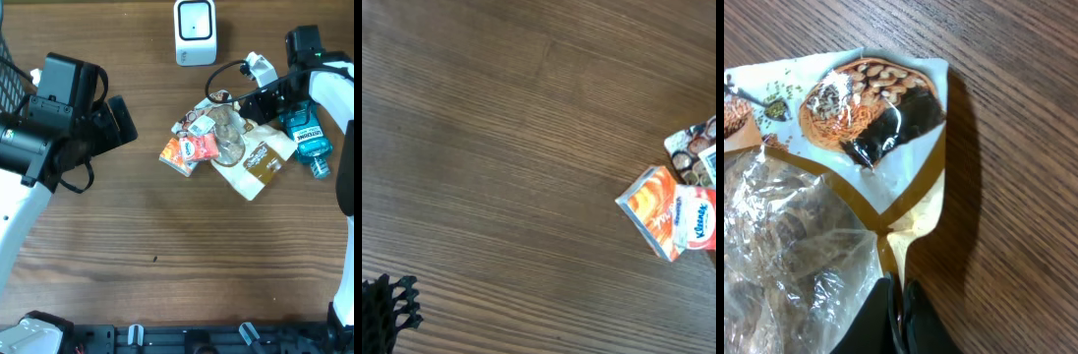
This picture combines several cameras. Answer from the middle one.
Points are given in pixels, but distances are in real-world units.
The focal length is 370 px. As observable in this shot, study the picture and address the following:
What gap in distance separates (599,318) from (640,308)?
1.63 inches

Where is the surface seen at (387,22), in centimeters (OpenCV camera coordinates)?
(-12.4, -12.8, 32.0)

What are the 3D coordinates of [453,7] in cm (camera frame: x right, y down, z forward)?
(-7.2, -14.5, 32.6)

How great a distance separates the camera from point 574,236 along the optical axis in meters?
0.339

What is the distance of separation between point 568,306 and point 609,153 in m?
0.145

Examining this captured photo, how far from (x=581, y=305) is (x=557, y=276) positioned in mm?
36

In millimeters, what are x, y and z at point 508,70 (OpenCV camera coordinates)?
(-26, -94, 332)

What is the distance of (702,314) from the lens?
1.167 feet

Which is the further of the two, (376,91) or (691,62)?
(691,62)

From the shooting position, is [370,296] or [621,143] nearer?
[370,296]

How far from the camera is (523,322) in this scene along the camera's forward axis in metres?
0.333

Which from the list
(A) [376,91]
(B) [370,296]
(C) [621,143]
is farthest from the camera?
(C) [621,143]

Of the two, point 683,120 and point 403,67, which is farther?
point 683,120

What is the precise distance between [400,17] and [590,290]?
0.287m

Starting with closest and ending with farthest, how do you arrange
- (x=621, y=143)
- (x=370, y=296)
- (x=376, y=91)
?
(x=370, y=296) → (x=376, y=91) → (x=621, y=143)

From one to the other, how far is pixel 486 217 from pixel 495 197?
0.062ft

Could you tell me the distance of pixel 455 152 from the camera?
12.83 inches

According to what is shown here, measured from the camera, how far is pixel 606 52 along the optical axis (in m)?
0.343

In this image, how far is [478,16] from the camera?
0.329m

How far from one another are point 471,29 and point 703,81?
0.743 feet

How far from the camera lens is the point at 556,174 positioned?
33.7 centimetres

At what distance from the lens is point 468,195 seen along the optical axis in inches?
12.88

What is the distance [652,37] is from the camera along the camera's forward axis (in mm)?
349
